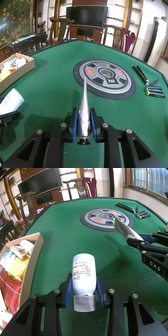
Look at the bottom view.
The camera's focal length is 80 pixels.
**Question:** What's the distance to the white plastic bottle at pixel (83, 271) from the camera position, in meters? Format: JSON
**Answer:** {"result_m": 0.10}

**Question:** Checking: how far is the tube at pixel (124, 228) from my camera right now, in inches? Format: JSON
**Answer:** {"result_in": 6}

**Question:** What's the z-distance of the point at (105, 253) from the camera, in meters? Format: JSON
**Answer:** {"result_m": 0.18}

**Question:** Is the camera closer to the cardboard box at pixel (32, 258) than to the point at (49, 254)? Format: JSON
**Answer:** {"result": true}

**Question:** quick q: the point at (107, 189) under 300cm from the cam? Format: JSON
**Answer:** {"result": true}

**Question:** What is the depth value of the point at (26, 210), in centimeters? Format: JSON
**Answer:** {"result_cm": 185}

